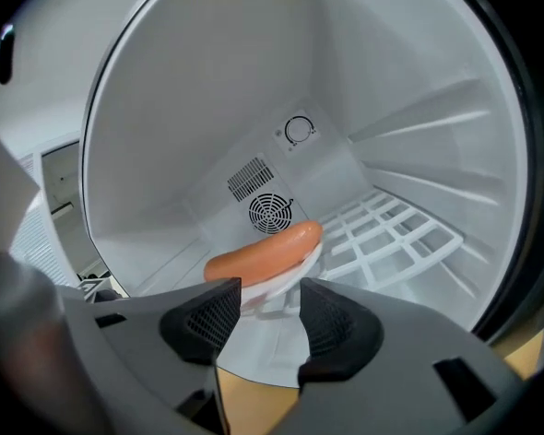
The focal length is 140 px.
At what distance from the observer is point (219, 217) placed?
295 millimetres

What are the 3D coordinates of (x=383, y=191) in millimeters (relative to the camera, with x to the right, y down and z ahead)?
(149, -33, 155)

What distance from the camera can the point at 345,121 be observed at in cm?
14.1

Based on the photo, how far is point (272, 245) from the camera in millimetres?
143

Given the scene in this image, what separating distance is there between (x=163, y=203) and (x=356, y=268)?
0.309m

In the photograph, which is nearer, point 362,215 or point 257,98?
point 257,98

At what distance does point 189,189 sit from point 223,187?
8.2 cm

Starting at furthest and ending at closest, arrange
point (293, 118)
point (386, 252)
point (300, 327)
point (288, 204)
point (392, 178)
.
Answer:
point (300, 327), point (288, 204), point (293, 118), point (392, 178), point (386, 252)

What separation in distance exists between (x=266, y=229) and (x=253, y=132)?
0.176m

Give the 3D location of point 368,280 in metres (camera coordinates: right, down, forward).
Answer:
(0.068, 0.046, 0.083)

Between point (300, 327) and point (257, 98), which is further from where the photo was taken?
point (300, 327)

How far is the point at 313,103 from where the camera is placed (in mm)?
167

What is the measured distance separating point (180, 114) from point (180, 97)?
0.019 meters

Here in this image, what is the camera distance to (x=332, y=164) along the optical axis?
198 mm

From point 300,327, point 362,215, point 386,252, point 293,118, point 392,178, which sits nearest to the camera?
point 386,252

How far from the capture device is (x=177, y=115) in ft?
0.282

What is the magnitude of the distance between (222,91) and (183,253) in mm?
288

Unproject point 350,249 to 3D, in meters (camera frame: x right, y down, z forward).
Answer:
(0.076, 0.031, 0.123)

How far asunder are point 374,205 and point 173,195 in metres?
0.332

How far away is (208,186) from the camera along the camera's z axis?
0.269 metres

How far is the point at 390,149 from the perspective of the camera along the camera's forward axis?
0.306 ft

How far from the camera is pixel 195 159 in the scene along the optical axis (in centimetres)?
17.9
